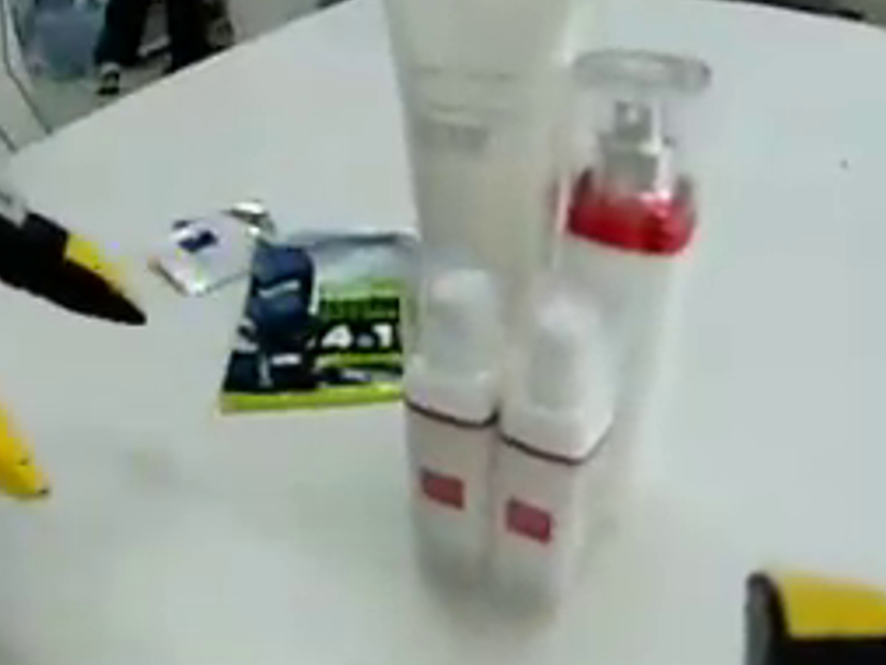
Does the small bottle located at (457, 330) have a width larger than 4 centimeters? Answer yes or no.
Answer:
no
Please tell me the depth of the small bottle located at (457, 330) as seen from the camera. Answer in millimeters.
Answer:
approx. 190 millimeters
